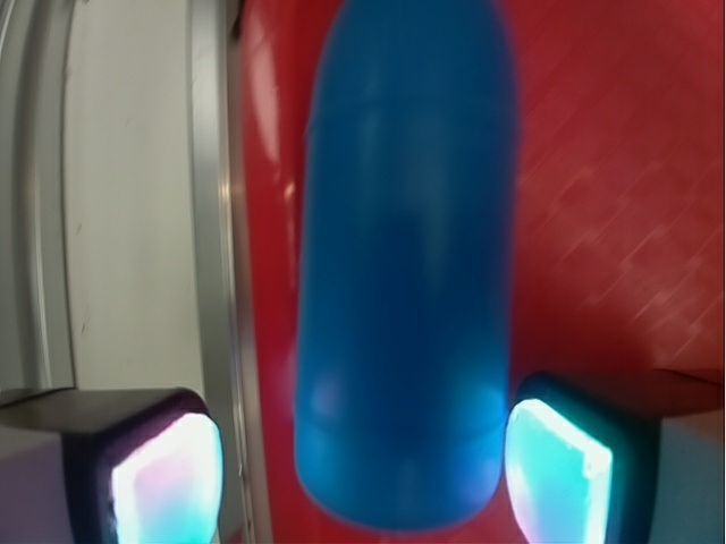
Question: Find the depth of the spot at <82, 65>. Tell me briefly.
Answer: The spot at <82, 65> sits about 11.0 centimeters away.

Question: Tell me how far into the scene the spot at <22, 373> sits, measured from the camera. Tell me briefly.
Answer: 12.6 centimeters, roughly.

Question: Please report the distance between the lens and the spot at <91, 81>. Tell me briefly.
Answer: I'd say 10.9 centimeters.

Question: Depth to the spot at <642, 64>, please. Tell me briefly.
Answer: 7.2 centimeters or so.

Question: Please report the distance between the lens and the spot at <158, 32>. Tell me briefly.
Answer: Around 10.1 centimeters.

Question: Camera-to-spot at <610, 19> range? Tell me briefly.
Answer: 7.2 centimeters from the camera.

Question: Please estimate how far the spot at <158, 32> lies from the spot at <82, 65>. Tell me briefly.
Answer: Approximately 3.1 centimeters.

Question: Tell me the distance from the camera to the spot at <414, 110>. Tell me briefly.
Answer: Roughly 6.6 centimeters from the viewpoint.

